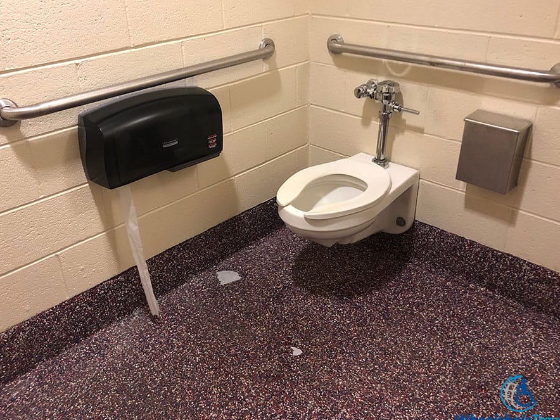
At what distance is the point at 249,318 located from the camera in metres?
1.81

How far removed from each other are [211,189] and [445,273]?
3.26ft

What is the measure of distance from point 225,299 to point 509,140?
3.73ft

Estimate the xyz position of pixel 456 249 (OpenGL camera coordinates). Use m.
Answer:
(0.69, -0.16, -1.94)

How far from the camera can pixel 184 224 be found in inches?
74.8

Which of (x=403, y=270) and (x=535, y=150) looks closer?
(x=535, y=150)

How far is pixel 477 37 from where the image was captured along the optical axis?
5.32 ft

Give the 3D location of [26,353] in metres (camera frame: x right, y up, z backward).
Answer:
(-0.81, -0.46, -1.58)

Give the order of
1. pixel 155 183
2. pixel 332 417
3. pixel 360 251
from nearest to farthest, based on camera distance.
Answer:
pixel 332 417 → pixel 155 183 → pixel 360 251

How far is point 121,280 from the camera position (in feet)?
5.78

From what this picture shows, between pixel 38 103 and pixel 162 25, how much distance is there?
1.54ft

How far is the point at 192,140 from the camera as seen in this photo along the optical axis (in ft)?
5.43

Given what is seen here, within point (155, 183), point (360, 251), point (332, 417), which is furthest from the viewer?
point (360, 251)

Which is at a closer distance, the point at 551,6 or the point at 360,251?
the point at 551,6

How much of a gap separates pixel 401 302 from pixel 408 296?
0.14 feet

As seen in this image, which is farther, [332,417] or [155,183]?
[155,183]

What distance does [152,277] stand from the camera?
1856mm

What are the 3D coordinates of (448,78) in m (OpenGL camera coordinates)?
(0.59, 0.46, -1.74)

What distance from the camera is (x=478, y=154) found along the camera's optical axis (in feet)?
5.49

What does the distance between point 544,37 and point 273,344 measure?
4.24ft

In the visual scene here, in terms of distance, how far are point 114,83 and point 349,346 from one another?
114 centimetres

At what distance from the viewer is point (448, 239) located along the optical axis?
195cm

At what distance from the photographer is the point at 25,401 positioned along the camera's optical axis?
59.6 inches
